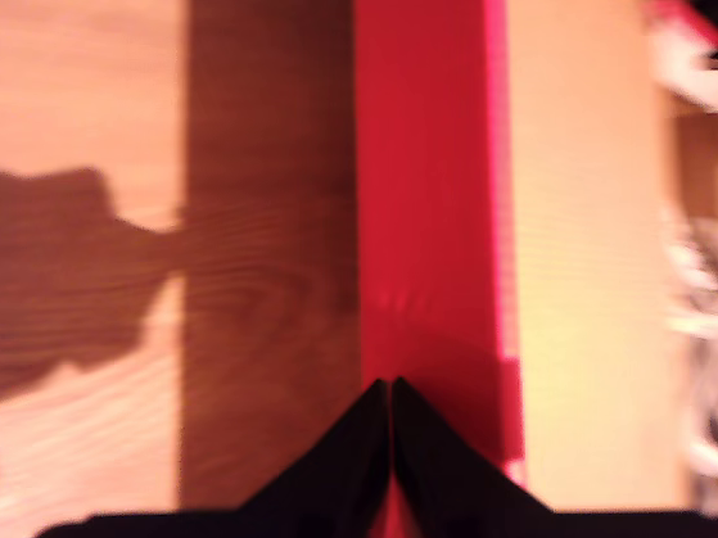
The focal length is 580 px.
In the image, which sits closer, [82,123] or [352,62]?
[82,123]

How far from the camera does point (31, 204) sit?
8.33 inches

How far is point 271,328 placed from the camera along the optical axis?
271 millimetres

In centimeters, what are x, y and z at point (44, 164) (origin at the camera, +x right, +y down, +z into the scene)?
(-11.4, -3.8, 21.5)

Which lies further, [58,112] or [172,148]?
[172,148]

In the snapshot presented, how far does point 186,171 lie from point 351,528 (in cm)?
19.8

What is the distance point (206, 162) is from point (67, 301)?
81 mm

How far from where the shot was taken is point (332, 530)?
71 mm

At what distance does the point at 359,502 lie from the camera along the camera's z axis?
0.09 m

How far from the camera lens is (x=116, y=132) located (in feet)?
0.76

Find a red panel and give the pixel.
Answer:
[424, 186]

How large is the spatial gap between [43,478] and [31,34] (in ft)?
0.52

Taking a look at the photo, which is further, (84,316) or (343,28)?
(343,28)

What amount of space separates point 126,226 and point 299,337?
9.3 centimetres

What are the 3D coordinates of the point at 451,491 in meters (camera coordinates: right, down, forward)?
(0.013, 0.032, 0.083)

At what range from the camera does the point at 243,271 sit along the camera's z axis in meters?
0.26

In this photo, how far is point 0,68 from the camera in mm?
208

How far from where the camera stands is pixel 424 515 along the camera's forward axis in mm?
88
